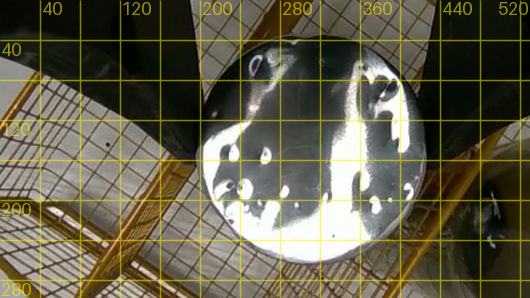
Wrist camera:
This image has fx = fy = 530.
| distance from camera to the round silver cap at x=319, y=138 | 125 mm |
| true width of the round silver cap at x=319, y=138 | 55 mm |
